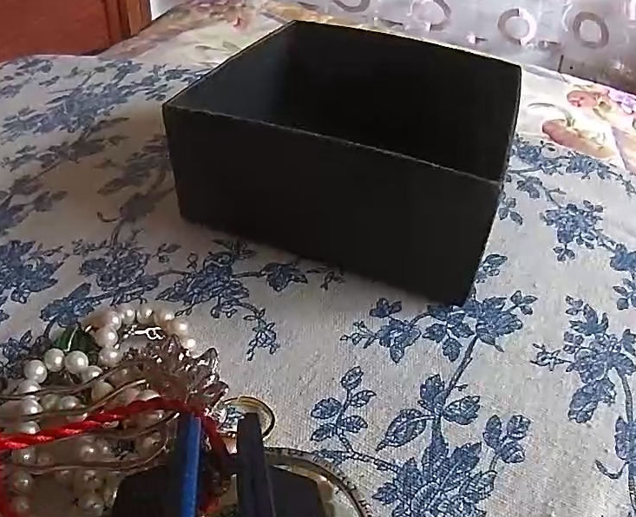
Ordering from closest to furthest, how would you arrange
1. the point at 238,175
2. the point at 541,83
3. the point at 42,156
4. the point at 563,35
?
the point at 238,175, the point at 42,156, the point at 541,83, the point at 563,35

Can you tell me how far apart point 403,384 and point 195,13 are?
134.6 cm

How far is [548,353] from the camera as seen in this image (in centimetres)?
18.6

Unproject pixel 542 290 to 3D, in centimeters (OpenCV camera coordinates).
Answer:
(9.5, 1.2, 21.1)

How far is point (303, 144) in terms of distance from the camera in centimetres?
18.1

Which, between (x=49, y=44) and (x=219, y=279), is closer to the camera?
(x=219, y=279)

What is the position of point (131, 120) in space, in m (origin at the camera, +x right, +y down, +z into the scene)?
(-0.111, -0.087, 0.306)

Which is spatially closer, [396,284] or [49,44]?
[396,284]

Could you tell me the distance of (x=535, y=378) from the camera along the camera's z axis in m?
0.178

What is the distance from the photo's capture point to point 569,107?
1.072 meters

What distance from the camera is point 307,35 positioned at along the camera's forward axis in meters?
0.279

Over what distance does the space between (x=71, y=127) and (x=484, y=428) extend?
0.284 meters

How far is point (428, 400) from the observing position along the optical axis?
169 mm

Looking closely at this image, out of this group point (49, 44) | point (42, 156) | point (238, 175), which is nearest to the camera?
point (238, 175)

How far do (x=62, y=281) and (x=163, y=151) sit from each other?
0.106 metres

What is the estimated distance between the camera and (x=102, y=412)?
14.2 centimetres

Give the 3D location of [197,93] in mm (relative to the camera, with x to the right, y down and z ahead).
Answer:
(-48, -70, 212)

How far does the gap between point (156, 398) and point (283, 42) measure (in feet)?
0.673

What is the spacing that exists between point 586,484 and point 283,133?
15.5cm

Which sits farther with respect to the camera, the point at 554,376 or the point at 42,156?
the point at 42,156

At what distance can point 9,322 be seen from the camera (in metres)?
0.181

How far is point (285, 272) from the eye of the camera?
21.0 cm

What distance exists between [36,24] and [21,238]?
104.6cm
